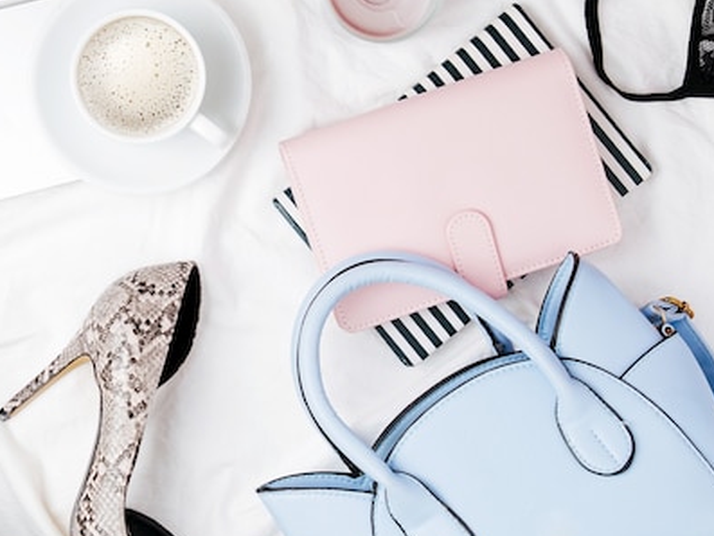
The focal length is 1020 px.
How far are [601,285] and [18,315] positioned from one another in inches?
16.5

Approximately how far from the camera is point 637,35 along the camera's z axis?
77cm

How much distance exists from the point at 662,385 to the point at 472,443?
131 mm

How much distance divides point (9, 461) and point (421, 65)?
42cm

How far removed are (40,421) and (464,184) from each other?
1.18ft

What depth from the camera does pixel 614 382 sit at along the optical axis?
0.67 m

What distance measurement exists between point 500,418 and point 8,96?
1.32 ft

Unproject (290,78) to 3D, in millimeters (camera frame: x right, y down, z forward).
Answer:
(-49, -139, 750)

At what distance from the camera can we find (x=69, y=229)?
74 centimetres

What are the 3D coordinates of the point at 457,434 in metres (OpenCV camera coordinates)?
(0.07, 0.11, 0.67)

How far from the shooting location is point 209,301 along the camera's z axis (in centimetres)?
75

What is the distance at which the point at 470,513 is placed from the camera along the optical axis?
0.66 m

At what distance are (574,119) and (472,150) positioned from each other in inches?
3.0

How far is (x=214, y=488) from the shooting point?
0.76 meters

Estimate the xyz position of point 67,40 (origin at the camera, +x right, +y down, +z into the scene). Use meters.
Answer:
(-0.20, -0.16, 0.69)

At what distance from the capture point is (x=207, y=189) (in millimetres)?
744

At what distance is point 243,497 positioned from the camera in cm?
76

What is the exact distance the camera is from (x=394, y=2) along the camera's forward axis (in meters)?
0.76
